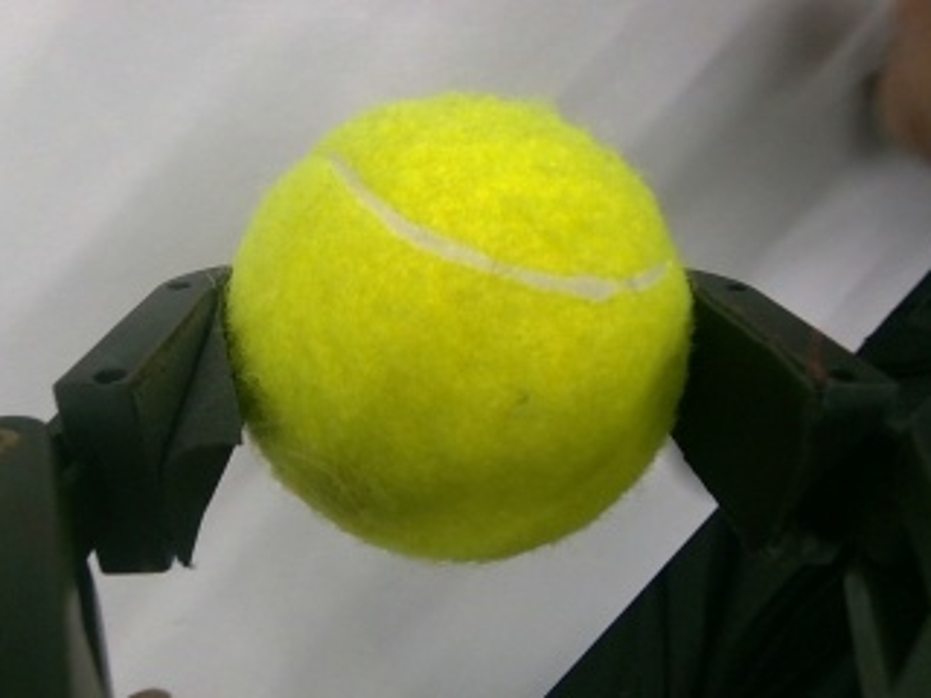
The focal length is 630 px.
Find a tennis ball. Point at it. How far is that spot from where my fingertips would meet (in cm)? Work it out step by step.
Where the fingertips would meet: at (479, 385), depth ≈ 11.2 cm
Tennis ball: at (458, 312), depth ≈ 7.3 cm
Forward = object depth - fingertip depth = 7.3 - 11.2 = -3.9 cm
Right of the fingertips ≈ -0.6 cm
Down from the fingertips ≈ -1.1 cm
Straight-line distance = sqrt(forward^2 + right^2 + down^2) = sqrt((-3.9)^2 + (-0.6)^2 + (-1.1)^2) = 4.1 cm
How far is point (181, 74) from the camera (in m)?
0.155
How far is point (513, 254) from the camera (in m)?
0.074
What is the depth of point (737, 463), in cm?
8.9
